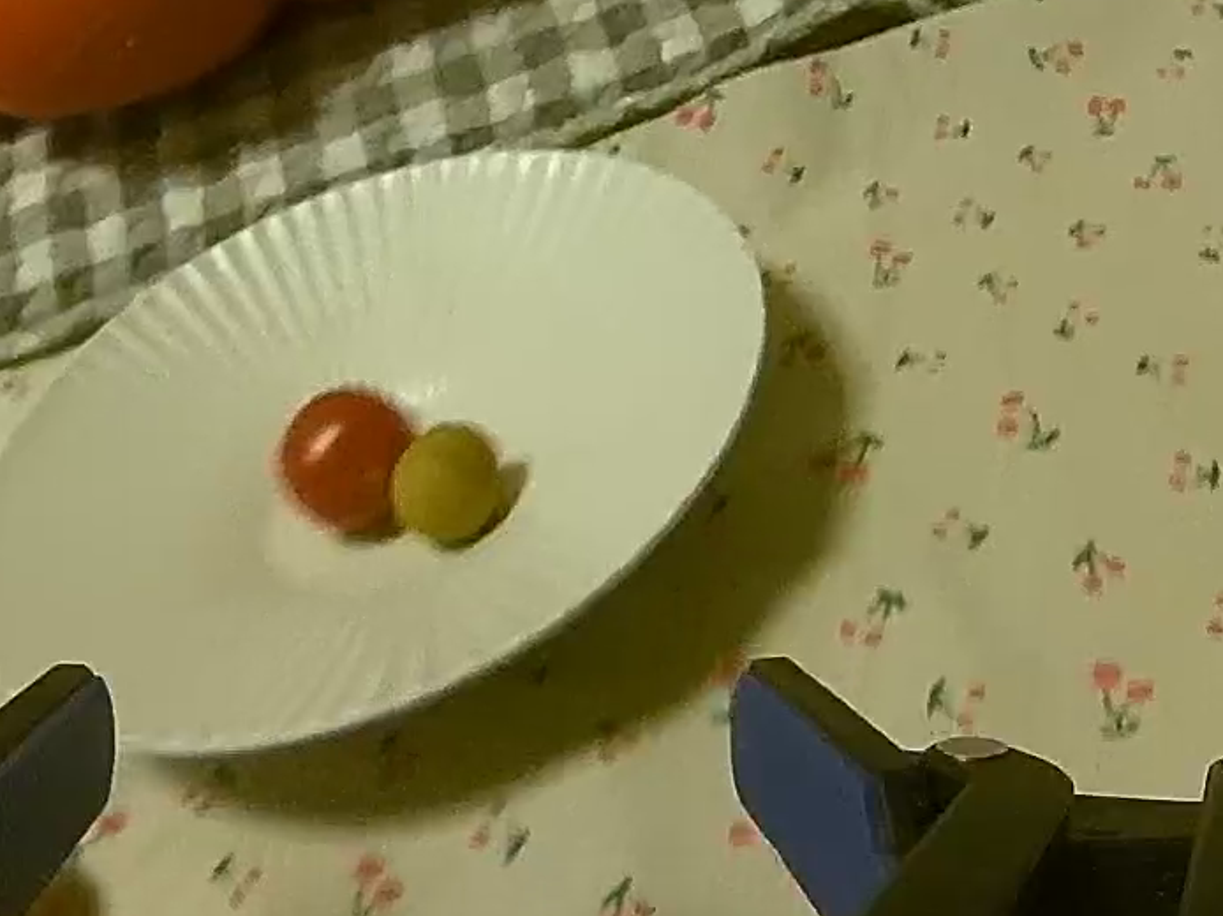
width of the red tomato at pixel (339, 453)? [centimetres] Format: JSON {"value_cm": 2.8}
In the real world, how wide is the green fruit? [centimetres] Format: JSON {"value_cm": 2.8}
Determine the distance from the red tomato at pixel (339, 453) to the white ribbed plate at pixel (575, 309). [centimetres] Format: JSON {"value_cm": 7.5}
